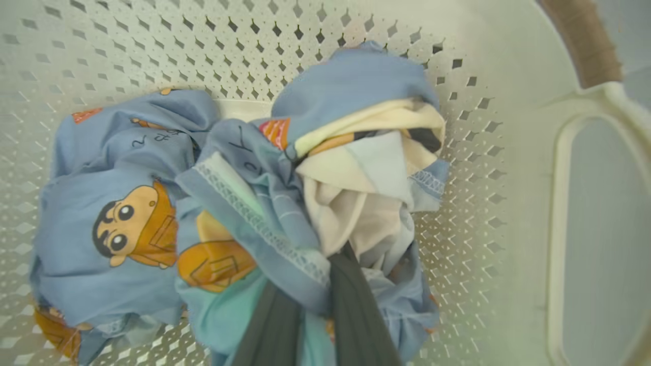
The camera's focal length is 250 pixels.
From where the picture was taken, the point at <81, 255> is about 13 centimeters away.
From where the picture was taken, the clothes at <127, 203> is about 14 centimeters away.
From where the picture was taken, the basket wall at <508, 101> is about 10 centimeters away.
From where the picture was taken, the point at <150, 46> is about 15 centimeters away.
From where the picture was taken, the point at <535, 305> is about 9 centimeters away.
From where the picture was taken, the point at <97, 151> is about 15 centimeters away.
